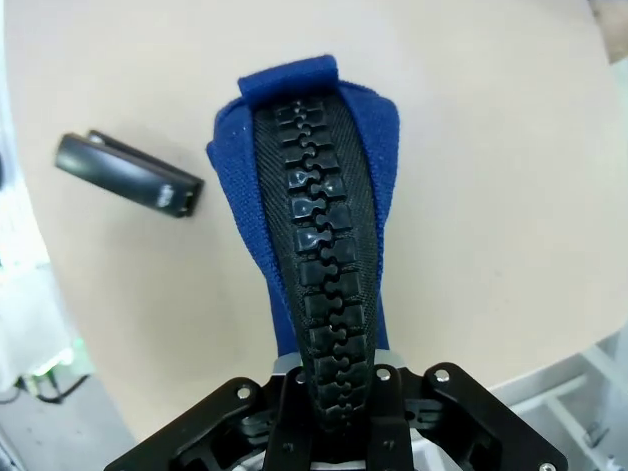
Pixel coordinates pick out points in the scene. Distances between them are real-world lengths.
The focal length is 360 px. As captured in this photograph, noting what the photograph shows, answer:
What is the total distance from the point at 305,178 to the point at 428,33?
25.0 centimetres

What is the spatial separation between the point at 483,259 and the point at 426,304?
0.210 ft

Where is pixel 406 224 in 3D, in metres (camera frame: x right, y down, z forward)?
(0.075, -0.009, 0.289)

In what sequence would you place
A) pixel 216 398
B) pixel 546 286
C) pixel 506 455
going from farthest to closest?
pixel 546 286 > pixel 216 398 > pixel 506 455

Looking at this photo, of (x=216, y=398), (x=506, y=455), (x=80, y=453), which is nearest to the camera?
(x=506, y=455)

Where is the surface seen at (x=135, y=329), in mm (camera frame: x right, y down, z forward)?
(-169, 88, 310)

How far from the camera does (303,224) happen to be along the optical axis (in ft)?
0.26

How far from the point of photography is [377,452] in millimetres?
73

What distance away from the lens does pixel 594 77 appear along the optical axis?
10.07 inches

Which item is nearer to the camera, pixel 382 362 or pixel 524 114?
pixel 382 362

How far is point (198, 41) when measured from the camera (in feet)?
0.85

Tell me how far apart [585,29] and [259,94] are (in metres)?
0.36

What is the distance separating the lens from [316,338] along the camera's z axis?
0.08m

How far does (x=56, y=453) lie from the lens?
1227 mm

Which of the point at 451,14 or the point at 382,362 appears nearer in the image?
the point at 382,362

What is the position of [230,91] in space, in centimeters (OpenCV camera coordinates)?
(-6.6, -11.4, 26.8)

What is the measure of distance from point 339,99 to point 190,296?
0.844ft

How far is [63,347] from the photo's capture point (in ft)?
1.40

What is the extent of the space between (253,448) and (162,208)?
0.20 meters

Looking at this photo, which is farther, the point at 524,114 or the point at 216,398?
the point at 524,114

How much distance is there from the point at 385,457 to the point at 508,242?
0.27 meters

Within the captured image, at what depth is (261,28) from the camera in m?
0.26

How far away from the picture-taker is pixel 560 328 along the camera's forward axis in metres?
0.31
